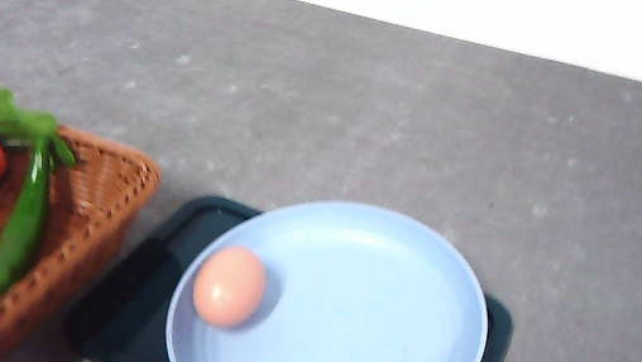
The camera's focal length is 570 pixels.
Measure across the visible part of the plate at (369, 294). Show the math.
Physical size ≈ 19.5 cm
Opposite edges: (167, 324), (487, 328)
Apparent size = √((487 - 167)² + (328 - 324)²) = 320 px
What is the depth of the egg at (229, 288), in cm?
37.3
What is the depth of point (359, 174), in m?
0.505
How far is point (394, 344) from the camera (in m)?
0.371
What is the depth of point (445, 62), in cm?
65.1
